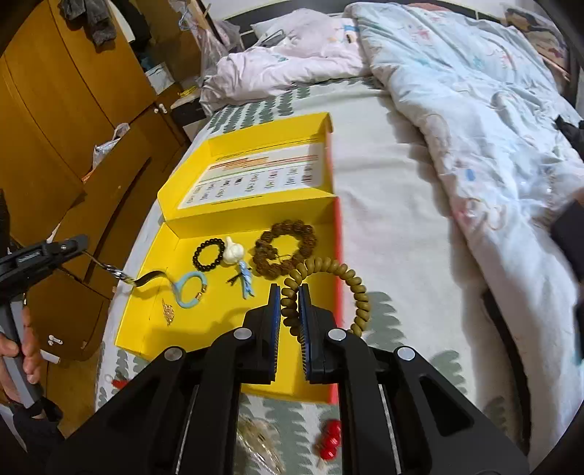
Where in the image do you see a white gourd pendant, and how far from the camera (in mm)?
(234, 250), 323 mm

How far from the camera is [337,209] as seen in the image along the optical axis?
0.289 metres

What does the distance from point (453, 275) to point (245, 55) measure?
0.976m

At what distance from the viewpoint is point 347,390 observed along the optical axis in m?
0.053

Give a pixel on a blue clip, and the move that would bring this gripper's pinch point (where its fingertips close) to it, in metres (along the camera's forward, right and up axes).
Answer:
(245, 283), offset (0.174, -0.060, -0.031)

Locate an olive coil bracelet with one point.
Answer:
[352,283]

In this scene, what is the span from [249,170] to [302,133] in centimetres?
16.8

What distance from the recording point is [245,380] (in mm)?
66

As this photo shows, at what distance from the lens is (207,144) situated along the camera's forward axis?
545 mm

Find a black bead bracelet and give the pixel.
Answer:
(209,253)

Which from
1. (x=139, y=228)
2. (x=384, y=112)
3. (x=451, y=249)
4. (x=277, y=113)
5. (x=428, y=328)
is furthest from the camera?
(x=139, y=228)

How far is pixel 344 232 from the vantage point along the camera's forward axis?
12.91 inches

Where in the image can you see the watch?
(126, 278)

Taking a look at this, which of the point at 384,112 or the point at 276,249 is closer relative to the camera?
the point at 276,249

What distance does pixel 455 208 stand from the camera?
0.269 metres

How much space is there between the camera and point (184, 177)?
0.454 meters

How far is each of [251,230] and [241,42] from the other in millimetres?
1384

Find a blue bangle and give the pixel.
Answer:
(188,291)

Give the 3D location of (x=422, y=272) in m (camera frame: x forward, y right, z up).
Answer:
(0.257, 0.177, -0.050)

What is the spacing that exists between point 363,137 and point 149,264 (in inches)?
19.89

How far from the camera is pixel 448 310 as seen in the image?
220mm

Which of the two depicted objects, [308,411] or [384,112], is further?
[384,112]

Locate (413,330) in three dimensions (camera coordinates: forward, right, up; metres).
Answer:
(0.218, 0.146, -0.112)
